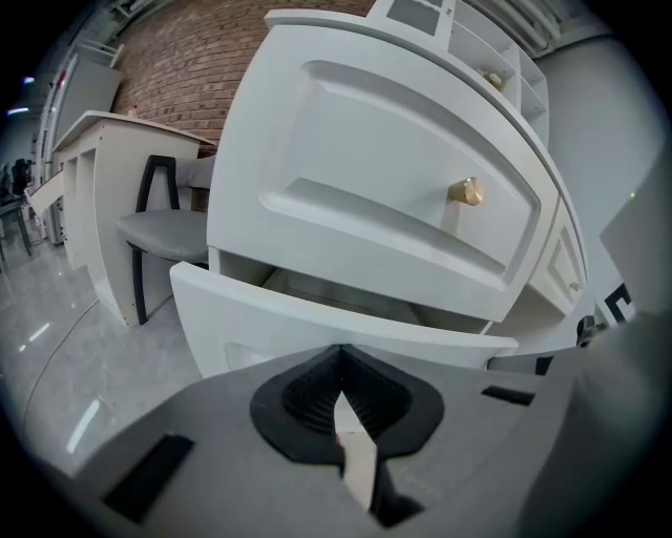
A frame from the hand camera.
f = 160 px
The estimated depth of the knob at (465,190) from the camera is 85 mm.
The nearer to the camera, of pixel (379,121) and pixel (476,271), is pixel (379,121).
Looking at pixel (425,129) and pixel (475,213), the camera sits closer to pixel (425,129).
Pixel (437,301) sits 145 mm from the camera.
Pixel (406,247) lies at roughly 125 mm from the camera.
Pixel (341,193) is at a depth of 109 mm.
